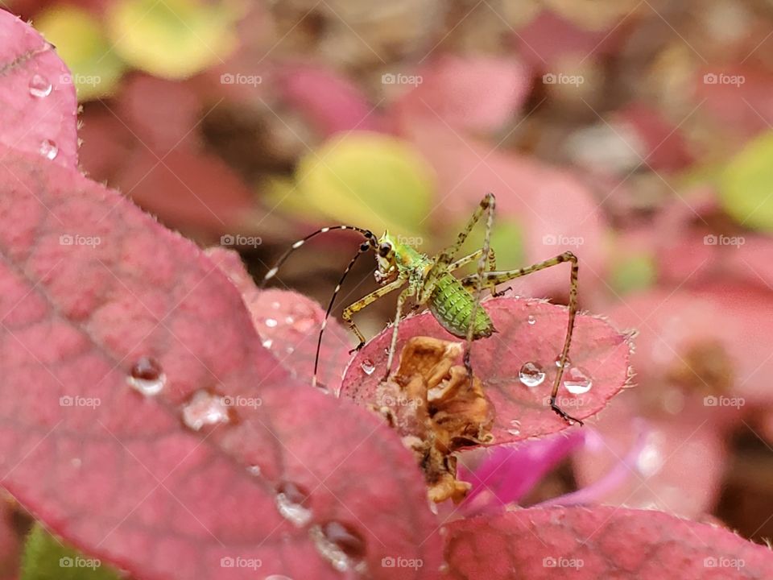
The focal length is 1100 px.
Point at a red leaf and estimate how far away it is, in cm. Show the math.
Location: (510, 358)
Edge pixels: (351, 363), (626, 366)
Apparent size = √((626 − 351)² + (366 − 363)²) = 275 px
True size ≈ 1.0 cm
Depth = focal length × true size / apparent size = 1100 × 1.0 / 275 = 4.0 cm
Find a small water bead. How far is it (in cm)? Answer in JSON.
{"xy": [340, 545], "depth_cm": 3.6}
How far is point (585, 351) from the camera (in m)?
0.04
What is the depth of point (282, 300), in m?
0.05
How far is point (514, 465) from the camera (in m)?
0.04
